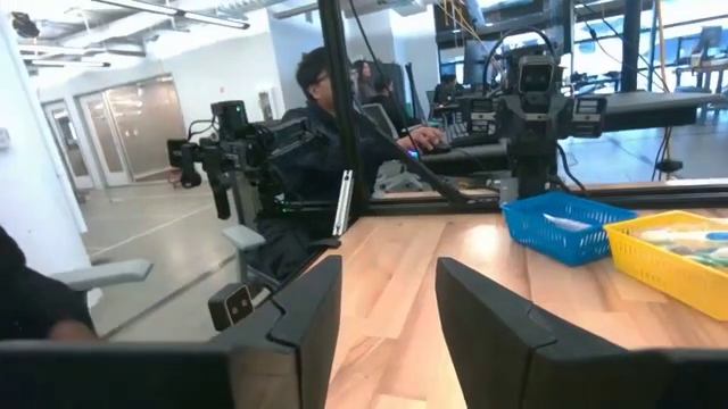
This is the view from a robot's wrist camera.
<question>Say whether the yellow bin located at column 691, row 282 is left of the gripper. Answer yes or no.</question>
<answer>no</answer>
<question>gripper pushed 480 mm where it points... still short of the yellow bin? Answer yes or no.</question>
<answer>no</answer>
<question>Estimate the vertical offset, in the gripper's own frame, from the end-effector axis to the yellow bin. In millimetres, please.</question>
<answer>143 mm down</answer>
